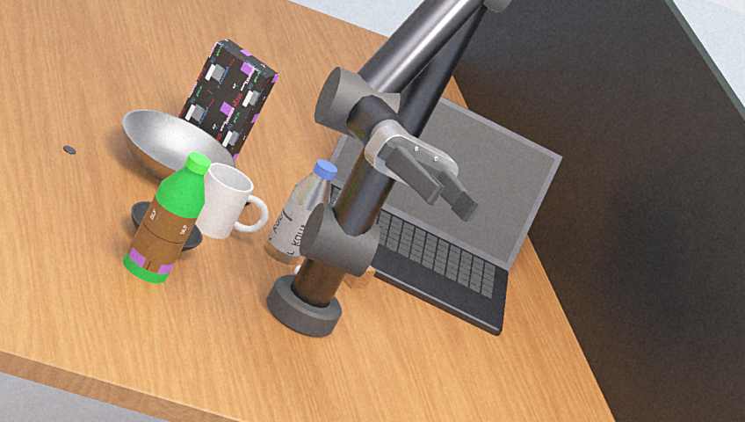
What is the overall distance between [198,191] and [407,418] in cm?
38.9

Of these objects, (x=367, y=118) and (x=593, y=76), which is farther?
(x=593, y=76)

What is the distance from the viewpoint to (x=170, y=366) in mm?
2952

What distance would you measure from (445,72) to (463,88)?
1154 millimetres

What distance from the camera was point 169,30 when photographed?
3.844m

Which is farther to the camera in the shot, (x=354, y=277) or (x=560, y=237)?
(x=560, y=237)

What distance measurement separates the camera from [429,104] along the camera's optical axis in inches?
120.82

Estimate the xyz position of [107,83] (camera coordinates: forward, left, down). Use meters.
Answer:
(3.564, 0.382, -0.183)

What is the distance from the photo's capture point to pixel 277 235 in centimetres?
332.1

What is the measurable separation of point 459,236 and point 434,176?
0.745 meters

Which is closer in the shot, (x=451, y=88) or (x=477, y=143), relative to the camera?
(x=477, y=143)

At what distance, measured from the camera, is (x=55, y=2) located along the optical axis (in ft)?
12.242

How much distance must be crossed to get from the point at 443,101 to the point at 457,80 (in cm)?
60.8

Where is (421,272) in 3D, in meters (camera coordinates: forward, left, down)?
(3.481, -0.069, 0.086)

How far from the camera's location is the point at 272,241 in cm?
332.6

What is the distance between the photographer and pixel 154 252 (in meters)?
3.088

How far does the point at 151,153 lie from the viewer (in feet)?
11.231

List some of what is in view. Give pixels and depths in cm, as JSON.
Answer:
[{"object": "mug", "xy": [227, 202], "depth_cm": 327.4}]
